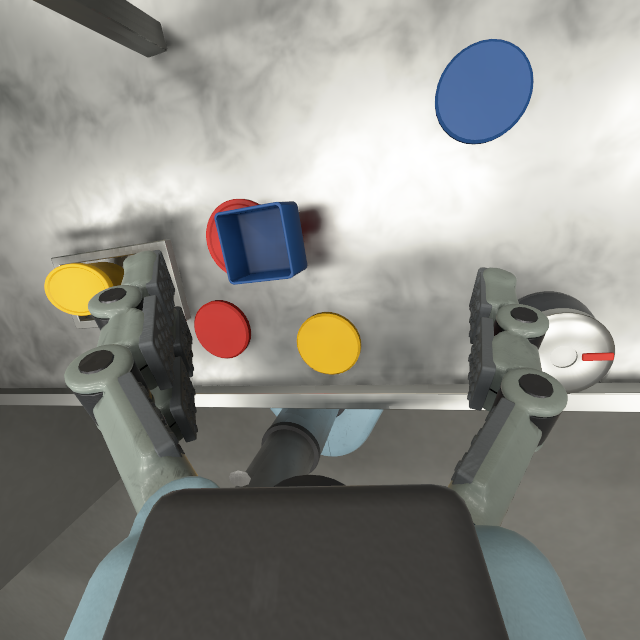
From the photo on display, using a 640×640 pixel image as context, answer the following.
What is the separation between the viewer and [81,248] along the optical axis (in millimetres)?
562

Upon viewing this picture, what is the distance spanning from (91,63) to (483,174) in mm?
507

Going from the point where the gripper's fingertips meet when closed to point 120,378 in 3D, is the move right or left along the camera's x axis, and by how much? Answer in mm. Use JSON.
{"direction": "left", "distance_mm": 47}

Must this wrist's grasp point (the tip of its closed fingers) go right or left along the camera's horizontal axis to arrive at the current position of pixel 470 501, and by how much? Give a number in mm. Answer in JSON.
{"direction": "right", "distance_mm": 29}

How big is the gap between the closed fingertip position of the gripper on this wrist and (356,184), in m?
0.317

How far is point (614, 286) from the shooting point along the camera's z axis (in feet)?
1.264

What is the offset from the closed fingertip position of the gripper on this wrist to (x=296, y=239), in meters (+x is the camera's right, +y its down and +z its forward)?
(-0.026, -0.073, 0.230)

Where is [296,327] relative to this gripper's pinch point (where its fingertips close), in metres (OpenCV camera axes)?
(-0.035, 0.022, 0.359)

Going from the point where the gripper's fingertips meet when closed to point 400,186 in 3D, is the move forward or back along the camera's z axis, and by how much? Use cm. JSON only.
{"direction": "forward", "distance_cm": 26.5}

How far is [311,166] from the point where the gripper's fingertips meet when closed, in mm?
333

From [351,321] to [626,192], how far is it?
31.7cm

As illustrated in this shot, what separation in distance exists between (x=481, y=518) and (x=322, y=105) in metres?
0.439

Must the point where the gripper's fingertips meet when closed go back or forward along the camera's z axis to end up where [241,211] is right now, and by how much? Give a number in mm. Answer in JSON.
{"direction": "forward", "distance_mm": 214}

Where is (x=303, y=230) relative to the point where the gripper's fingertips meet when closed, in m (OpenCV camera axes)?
(-0.023, -0.103, 0.312)

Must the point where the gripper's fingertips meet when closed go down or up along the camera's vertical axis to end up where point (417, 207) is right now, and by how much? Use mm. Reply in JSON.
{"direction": "up", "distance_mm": 118}

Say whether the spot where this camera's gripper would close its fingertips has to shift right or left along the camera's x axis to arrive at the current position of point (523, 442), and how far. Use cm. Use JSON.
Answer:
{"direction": "right", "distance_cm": 4.6}

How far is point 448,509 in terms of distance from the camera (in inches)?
1.30

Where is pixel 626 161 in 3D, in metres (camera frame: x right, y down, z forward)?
(0.298, -0.154, 0.350)

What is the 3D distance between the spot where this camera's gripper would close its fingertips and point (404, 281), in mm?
317

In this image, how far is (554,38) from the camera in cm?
33.5
